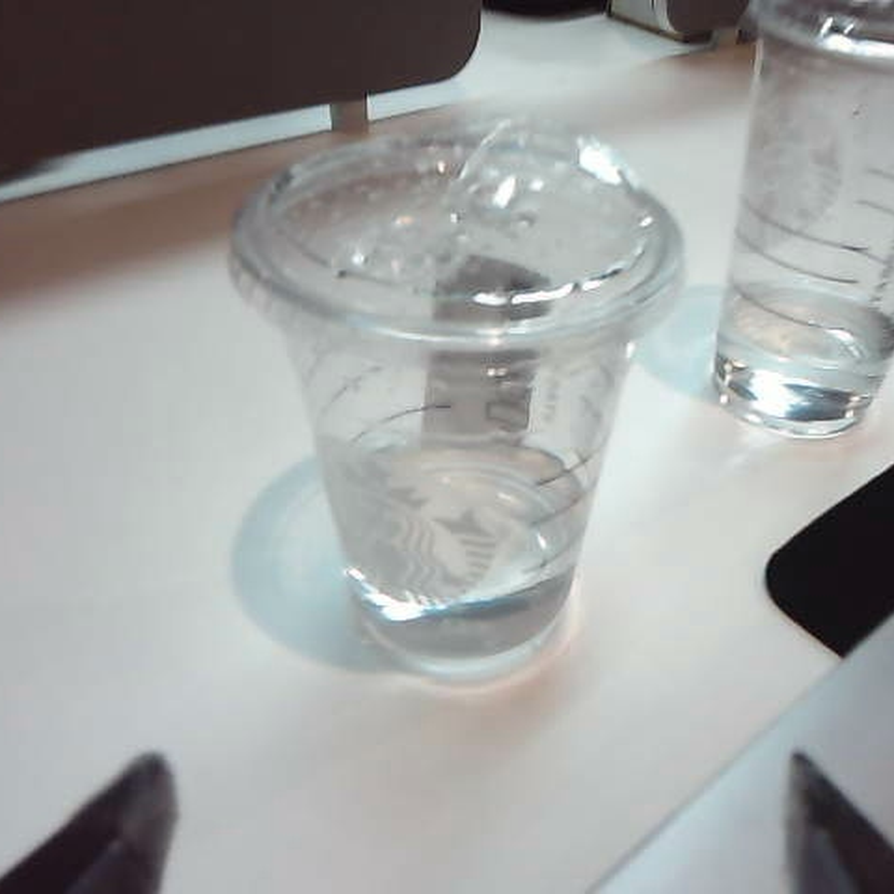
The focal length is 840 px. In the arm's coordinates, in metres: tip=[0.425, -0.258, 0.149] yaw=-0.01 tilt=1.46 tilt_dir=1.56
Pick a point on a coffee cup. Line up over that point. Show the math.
Coffee cup: at (455, 390)
Spot straight below the gripper: below the image
Error right in the image ≈ -0.011 m
Error up in the image ≈ 0.088 m
Image right, in the arm's axes = (cos(yaw), sin(yaw)) = (cos(-0.01), sin(-0.01)) = (1.000, -0.010)
Image up, in the arm's axes = (-sin(yaw), cos(yaw)) = (0.010, 1.000)
Move = error right · image right + error up · image up = -0.011 · (1.000, -0.010) + 0.088 · (0.010, 1.000) = (-0.010, 0.088) m
Target = tip + move = (0.425, -0.258) + (-0.010, 0.088) = (0.415, -0.170) m
Distance to move = √((-0.010)² + 0.088²) = 0.089 m
Already lined up (within 0.02 m)? 0.089 ≥ 0.02, so no
